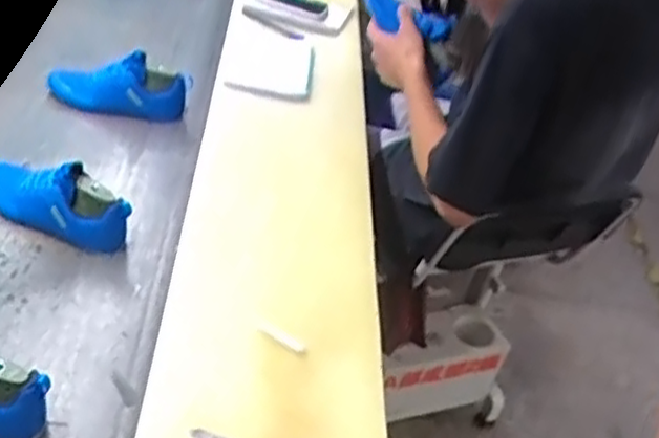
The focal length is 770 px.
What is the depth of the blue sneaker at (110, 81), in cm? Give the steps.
Opposite edges: (50, 72), (187, 91)
True size across the line of sight ≈ 26.0 cm
Size in the image = √((187 − 50)² + (91 − 72)²) = 138 px
Depth = focal length × true size / size in the image = 770 × 26.0 / 138 = 145.1 cm
